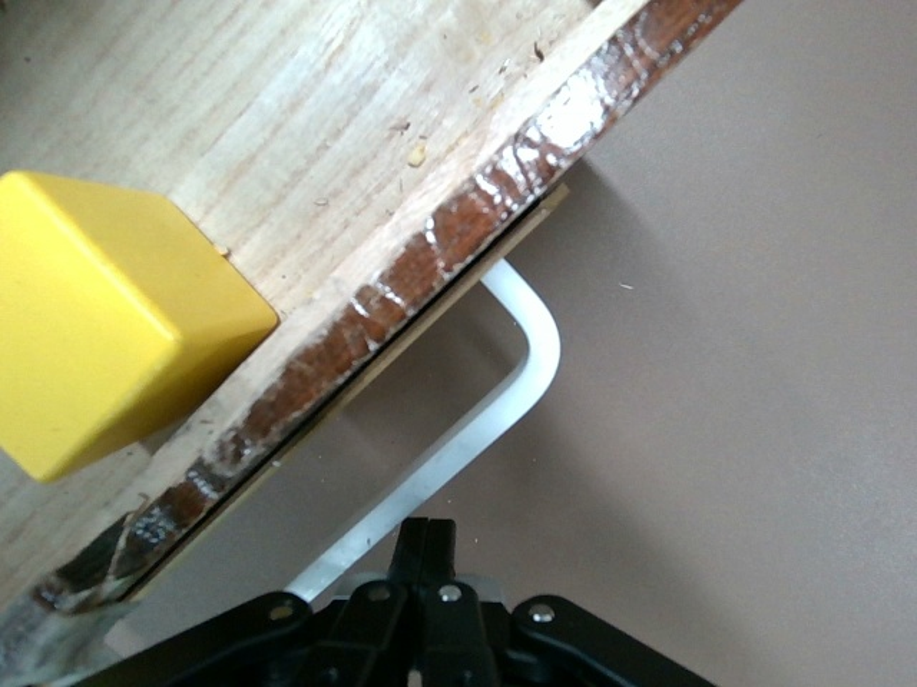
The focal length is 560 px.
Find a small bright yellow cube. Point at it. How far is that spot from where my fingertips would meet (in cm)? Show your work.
Where the fingertips would meet: at (428, 559), depth: about 16.4 cm
Small bright yellow cube: at (129, 318), depth: about 11.2 cm
Ahead = object depth - fingertip depth = 11.2 - 16.4 = -5.2 cm
Right of the fingertips: about -5.7 cm
Down from the fingertips: about -6.9 cm
Total distance = sqrt(ahead^2 + right^2 + down^2) = sqrt((-5.2)^2 + (-5.7)^2 + (-6.9)^2) = 10.4 cm
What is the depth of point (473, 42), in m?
0.145
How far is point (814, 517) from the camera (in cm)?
27.4
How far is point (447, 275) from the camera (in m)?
0.089
